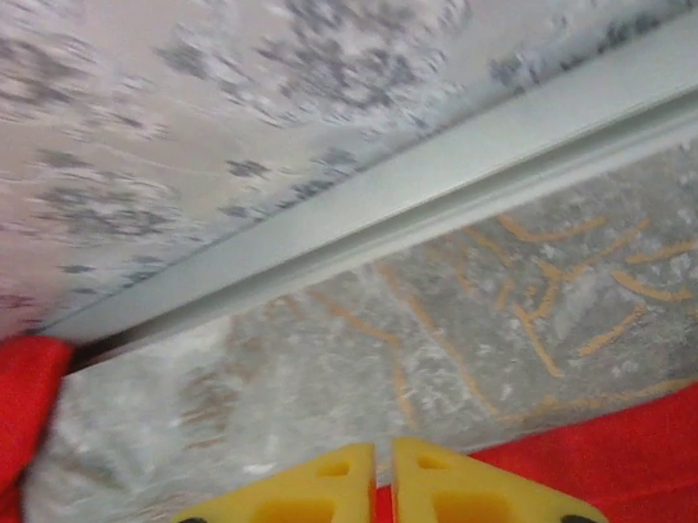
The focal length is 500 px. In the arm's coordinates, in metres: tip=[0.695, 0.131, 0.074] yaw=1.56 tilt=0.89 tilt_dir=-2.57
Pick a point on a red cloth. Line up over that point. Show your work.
Red cloth: pixel (12, 382)
Where the gripper would land: (479, 447)
Offset right in the picture ≈ -0.261 m
Offset up in the picture ≈ 0.028 m
Picture right, in the arm's axes = (cos(yaw), sin(yaw)) = (cos(1.56), sin(1.56)) = (0.011, 1.000)
Picture up, in the arm's axes = (-sin(yaw), cos(yaw)) = (-1.000, 0.011)
Move = offset right × picture right + offset up × picture up = -0.261 × (0.011, 1.000) + 0.028 × (-1.000, 0.011) = (-0.031, -0.261) m
Target = tip + move = (0.695, 0.131) + (-0.031, -0.261) = (0.664, -0.130) m
Distance to move = √((-0.031)² + (-0.261)²) = 0.263 m
Lined up before the move (within 0.02 m)? 0.263 ≥ 0.02, so no
